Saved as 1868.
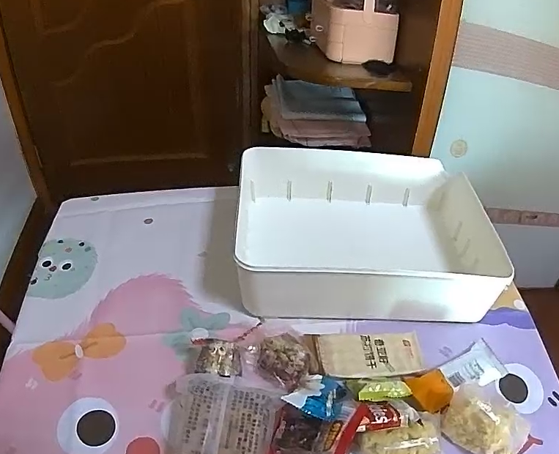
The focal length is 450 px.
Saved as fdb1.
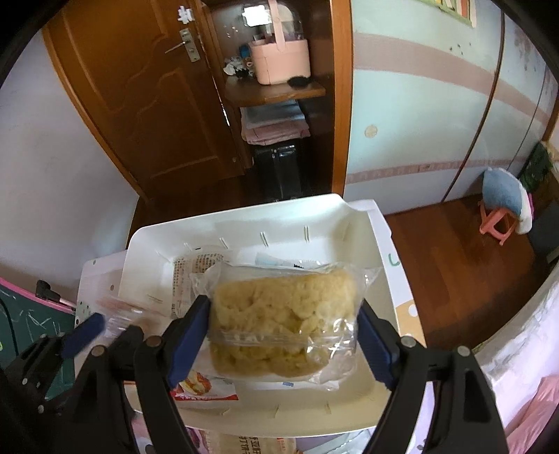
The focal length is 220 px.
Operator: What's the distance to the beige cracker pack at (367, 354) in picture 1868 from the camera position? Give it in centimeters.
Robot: I'd estimate 46.0cm.
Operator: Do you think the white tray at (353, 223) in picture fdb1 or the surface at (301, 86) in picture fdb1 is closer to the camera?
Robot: Looks like the white tray at (353, 223) in picture fdb1.
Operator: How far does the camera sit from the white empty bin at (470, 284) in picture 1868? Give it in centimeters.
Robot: Estimated at 45.4cm.
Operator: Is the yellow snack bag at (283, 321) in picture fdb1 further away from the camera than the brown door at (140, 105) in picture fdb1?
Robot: No
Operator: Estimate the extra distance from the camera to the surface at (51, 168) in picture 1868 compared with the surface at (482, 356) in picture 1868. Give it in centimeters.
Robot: Roughly 116.7cm farther from the camera.
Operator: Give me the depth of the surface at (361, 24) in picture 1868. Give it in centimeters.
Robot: It's 101.5cm away.
